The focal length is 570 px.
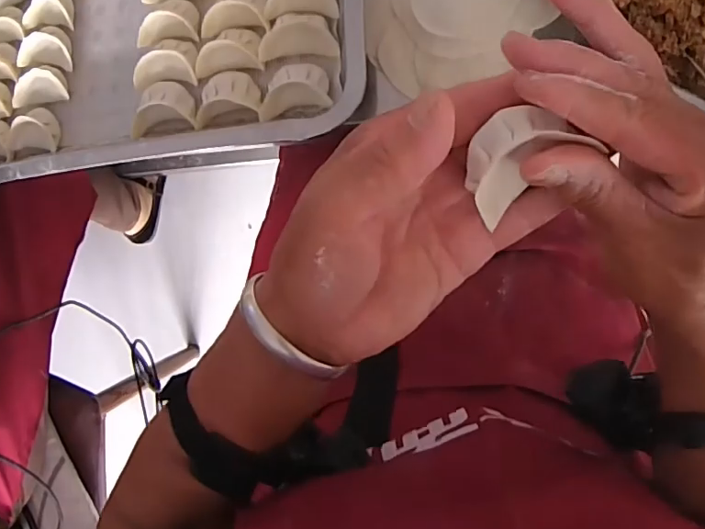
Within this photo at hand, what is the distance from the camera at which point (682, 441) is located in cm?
25.7

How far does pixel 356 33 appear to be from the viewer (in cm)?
34.2

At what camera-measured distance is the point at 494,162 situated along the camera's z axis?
0.660ft

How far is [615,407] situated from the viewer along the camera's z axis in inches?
10.73

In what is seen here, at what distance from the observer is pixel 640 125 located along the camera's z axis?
17.1 cm

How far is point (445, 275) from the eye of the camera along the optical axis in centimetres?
23.6

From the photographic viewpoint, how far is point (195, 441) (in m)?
0.27

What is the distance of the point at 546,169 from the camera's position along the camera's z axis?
18.6 cm
